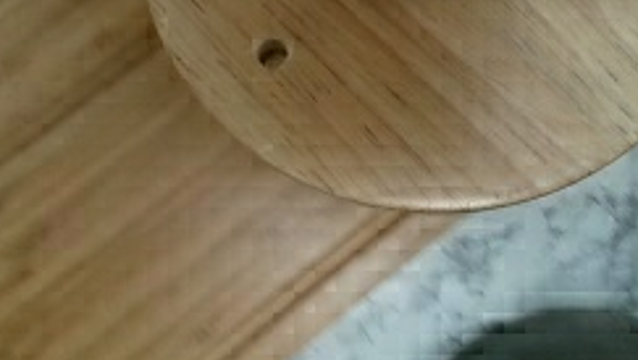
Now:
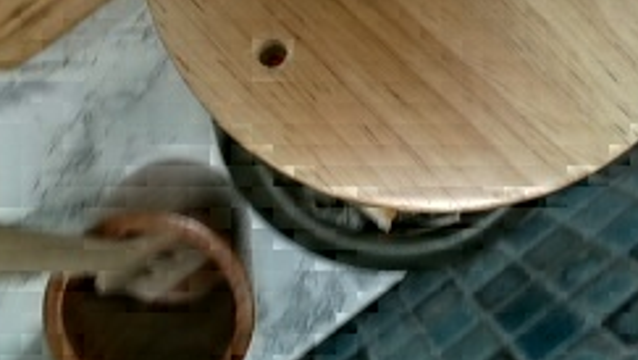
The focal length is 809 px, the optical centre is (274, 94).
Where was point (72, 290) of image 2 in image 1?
out of view
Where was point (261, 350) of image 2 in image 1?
out of view
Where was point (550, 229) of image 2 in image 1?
out of view
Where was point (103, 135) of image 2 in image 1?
out of view
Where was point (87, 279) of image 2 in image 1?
out of view
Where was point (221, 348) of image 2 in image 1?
out of view
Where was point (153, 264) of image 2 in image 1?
out of view
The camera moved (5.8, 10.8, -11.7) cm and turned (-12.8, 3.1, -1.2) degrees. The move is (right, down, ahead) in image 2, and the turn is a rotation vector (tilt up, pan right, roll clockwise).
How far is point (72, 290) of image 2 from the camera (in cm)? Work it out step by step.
Match in image 1: out of view, so can't triangulate
Depth by eye ~ 36.6 cm
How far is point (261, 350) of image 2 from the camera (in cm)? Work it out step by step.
Match in image 1: out of view, so can't triangulate
Depth by eye ~ 50.1 cm
